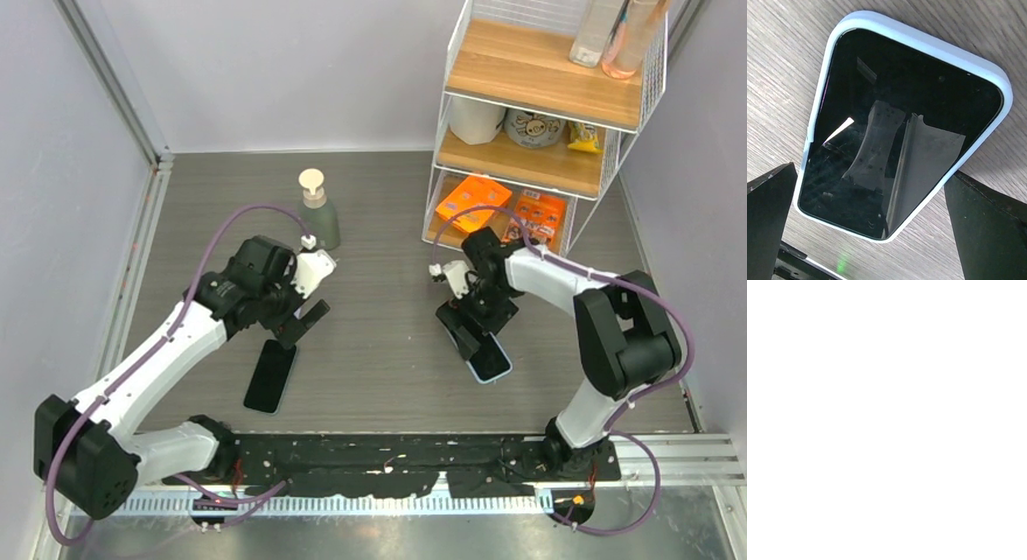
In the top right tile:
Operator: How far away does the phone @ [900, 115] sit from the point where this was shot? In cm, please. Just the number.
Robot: 12.0
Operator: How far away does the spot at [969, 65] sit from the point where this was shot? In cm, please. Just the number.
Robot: 10.1
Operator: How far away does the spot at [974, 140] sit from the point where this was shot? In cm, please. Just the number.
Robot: 12.3
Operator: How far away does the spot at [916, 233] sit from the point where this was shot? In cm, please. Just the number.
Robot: 20.6
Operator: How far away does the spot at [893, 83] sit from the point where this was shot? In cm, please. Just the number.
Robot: 11.0
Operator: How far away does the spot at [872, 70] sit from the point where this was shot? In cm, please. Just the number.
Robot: 10.8
